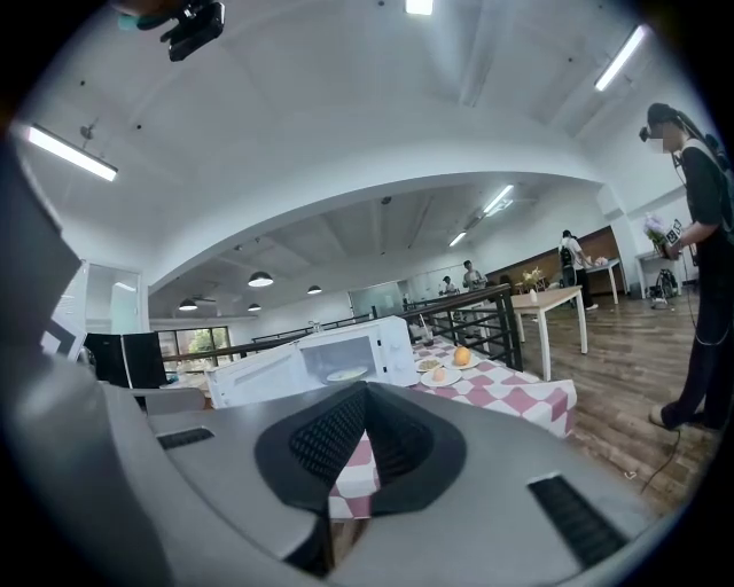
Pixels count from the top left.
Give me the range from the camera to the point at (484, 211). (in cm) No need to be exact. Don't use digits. Three hundred fifty-five centimetres
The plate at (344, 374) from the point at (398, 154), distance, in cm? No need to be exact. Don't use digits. One hundred ninety-seven centimetres
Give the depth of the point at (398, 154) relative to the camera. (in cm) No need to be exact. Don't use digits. One hundred forty-seven centimetres
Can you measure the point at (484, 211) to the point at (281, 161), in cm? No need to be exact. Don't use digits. Four hundred forty centimetres
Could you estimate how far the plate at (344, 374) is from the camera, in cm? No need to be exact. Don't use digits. Sixty-eight centimetres
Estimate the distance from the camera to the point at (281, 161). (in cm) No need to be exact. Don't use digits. One hundred fifty-four centimetres
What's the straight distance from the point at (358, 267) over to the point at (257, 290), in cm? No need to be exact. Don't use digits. Three hundred thirty-two centimetres
